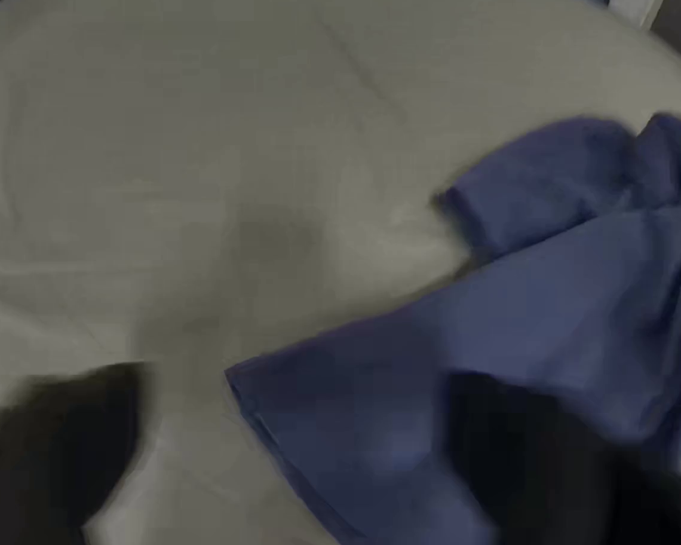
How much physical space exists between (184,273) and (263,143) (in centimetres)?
9.2

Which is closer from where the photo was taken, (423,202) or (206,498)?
(206,498)

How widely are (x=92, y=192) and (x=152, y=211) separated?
0.155 ft

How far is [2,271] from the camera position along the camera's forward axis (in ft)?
0.431

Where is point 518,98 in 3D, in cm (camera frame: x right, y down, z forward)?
(16.2, -14.4, 24.6)

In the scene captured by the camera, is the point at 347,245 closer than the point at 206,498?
No

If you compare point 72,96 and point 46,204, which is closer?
point 46,204

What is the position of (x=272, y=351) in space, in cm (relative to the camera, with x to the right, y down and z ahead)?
(-2.8, 3.4, 14.0)

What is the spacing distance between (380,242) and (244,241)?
68 mm

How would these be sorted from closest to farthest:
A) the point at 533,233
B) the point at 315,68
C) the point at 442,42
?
the point at 533,233 → the point at 315,68 → the point at 442,42

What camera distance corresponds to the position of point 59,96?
19.2 cm

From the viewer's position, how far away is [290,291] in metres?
0.152

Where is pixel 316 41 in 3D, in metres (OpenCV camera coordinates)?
(-0.016, -0.199, 0.246)

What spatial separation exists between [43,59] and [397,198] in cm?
39.7

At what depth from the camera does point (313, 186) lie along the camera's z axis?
0.178m

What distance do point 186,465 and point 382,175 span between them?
0.574 ft

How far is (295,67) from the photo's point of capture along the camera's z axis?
0.225 m

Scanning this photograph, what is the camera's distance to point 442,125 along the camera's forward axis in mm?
213

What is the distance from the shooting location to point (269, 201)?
0.560 ft

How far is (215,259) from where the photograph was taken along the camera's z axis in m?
0.154

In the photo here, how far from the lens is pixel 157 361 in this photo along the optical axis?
0.131 meters

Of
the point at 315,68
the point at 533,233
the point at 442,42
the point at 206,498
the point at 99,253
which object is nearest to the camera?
the point at 206,498

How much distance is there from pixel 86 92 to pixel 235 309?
23.2 cm
